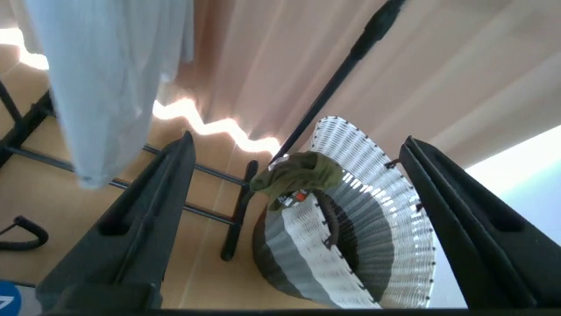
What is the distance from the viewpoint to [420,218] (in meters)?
0.730

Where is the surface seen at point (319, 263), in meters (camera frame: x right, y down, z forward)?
(0.094, 0.247, 0.661)

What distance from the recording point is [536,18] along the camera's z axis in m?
0.631

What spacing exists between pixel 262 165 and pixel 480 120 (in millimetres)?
739

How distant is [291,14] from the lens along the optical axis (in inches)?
30.35

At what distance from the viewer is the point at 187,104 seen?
1.072 meters

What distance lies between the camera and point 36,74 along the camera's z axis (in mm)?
882

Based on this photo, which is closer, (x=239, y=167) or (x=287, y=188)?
(x=287, y=188)

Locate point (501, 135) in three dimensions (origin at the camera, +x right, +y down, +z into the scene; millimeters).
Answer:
(687, -69, 863)

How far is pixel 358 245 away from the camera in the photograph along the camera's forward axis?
882 millimetres

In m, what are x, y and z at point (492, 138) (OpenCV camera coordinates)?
(0.672, -0.063, 0.884)

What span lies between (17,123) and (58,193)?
0.244 metres

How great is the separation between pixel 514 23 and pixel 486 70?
0.402 ft

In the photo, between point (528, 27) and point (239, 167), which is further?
point (239, 167)

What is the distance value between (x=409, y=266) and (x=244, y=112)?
2.553 feet

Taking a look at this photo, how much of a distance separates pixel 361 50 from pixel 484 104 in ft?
1.878

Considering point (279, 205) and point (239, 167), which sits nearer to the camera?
point (279, 205)

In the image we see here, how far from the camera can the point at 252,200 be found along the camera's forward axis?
40.57 inches

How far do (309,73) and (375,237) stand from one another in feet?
1.818

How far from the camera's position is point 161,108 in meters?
1.033

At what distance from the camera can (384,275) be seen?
2.599 ft
